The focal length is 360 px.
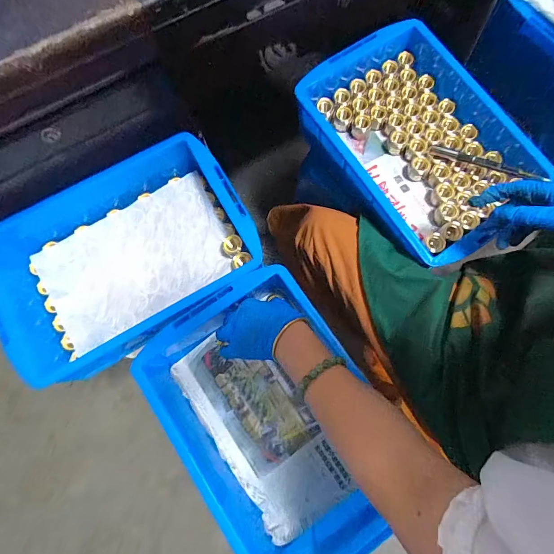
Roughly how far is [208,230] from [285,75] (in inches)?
11.29

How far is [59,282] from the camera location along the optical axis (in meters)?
0.574

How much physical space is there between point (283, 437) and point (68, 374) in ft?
1.026

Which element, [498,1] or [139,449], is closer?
[498,1]

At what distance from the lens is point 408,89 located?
0.557m

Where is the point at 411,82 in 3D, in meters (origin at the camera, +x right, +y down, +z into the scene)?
(0.223, -0.321, 0.559)

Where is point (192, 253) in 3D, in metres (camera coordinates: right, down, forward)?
(-0.133, -0.038, 0.579)

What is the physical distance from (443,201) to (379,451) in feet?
1.246

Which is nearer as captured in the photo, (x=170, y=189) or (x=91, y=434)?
(x=170, y=189)

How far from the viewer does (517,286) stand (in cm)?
42.7

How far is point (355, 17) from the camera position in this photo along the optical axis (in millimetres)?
568

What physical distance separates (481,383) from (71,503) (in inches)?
40.09

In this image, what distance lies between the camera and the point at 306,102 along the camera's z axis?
20.56 inches

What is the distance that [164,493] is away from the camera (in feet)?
3.303

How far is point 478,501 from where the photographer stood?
0.731ft

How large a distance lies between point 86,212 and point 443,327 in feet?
1.893

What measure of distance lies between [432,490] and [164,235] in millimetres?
496

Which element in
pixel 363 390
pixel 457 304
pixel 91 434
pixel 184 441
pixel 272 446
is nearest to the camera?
pixel 363 390

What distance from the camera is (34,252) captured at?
1.931 feet

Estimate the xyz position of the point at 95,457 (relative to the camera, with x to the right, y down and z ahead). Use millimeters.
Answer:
(-455, 455, 959)

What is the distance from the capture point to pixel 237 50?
520 millimetres

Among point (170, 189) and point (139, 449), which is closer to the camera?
point (170, 189)

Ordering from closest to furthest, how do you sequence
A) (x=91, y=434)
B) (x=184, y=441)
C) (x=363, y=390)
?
(x=363, y=390) < (x=184, y=441) < (x=91, y=434)
